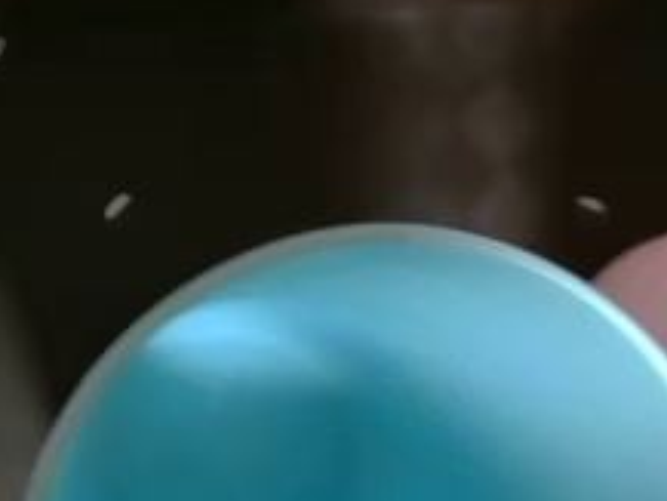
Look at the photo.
farther of the surface at column 66, row 437 and the surface at column 493, row 219	The surface at column 493, row 219
distance camera to the surface at column 567, row 115	20.8 cm
the surface at column 272, row 10 z-depth	19.1 cm
point-to-point distance the surface at column 66, row 437–the surface at column 195, row 23	10.9 cm
